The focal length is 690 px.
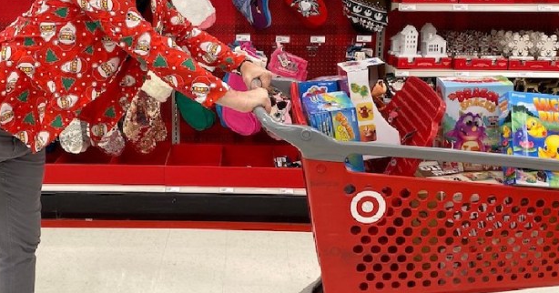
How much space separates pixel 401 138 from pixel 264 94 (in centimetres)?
52

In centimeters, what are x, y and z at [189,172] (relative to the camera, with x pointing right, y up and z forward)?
(-50, -14, 381)

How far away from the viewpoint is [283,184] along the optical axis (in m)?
3.84

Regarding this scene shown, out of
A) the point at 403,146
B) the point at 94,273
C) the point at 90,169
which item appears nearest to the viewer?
the point at 403,146

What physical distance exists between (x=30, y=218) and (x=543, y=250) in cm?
156

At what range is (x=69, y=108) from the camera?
201cm

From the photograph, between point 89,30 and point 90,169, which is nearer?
point 89,30

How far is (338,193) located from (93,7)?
81 centimetres

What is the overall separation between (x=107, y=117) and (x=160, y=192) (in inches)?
63.8

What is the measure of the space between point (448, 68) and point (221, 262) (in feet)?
5.47

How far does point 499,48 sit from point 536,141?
93.8 inches

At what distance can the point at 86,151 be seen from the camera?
4340mm

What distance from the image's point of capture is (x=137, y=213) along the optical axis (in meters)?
3.79

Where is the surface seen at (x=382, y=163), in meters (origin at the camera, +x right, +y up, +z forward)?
(0.32, -0.05, 2.18)

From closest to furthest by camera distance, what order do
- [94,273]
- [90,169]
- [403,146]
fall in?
[403,146]
[94,273]
[90,169]

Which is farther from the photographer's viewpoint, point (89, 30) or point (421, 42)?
point (421, 42)

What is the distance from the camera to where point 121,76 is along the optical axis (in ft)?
7.07

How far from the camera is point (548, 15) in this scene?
172 inches

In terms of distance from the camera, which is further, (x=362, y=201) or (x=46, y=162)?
(x=46, y=162)

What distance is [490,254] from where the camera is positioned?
1.87 metres

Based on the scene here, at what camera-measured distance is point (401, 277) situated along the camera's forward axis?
192 centimetres

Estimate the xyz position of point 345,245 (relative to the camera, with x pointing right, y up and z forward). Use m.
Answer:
(0.17, -0.26, 1.85)

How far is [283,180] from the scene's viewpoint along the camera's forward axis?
384 centimetres
